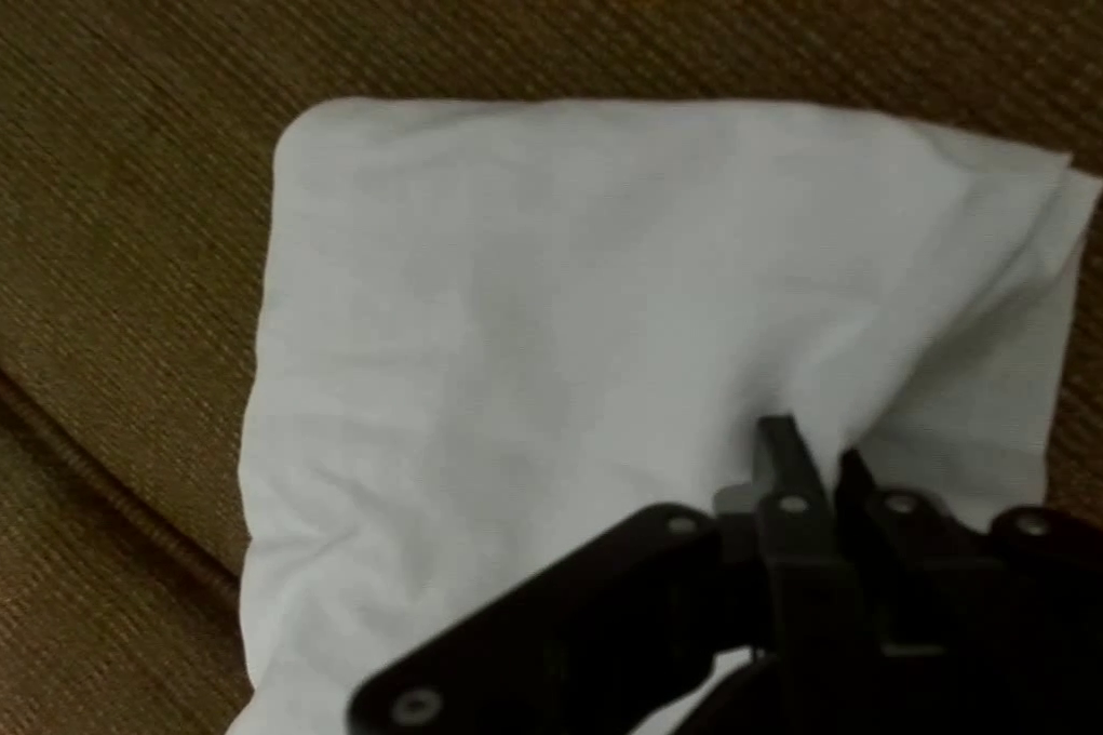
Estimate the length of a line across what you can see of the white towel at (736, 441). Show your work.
Physical size ≈ 19.5 cm
Edge pixels: (243, 438), (1043, 443)
Size in pixels = sqrt((1043 - 243)^2 + (443 - 438)^2) = 800 px
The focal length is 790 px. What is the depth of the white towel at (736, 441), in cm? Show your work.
Distance = focal length * physical size / size in pixels = 790 * 19.5 / 800 = 19.3 cm
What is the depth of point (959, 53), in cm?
17.4
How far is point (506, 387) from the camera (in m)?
0.194
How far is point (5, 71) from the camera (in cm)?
26.0
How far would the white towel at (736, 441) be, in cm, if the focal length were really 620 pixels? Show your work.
Distance = focal length * physical size / size in pixels = 620 * 19.5 / 800 = 15.1 cm
